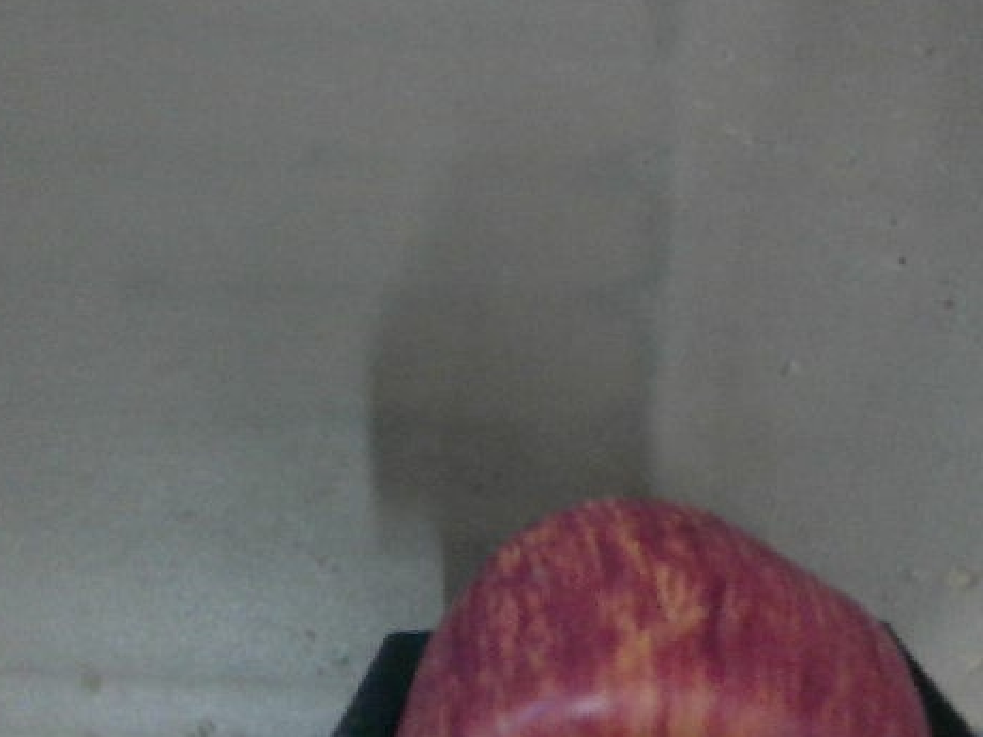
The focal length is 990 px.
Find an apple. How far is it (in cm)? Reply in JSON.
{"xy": [637, 669], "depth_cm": 10.1}
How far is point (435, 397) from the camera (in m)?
0.150
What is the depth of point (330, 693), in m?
0.157
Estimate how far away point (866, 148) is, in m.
0.145
